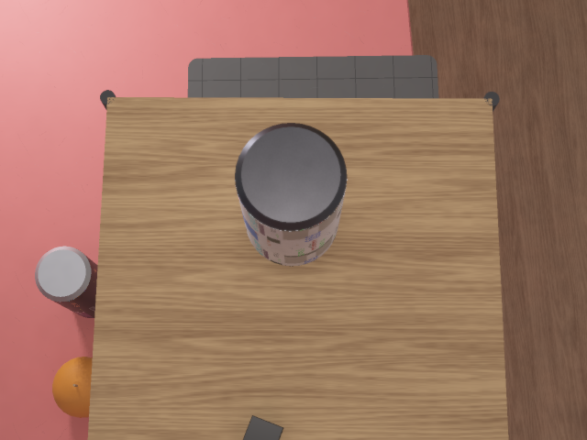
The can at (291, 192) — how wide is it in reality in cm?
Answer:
6.3
